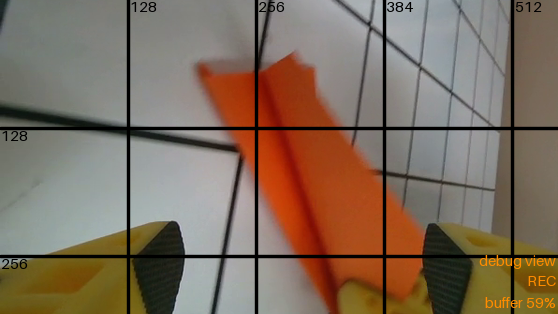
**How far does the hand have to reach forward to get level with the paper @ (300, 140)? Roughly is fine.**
8 cm

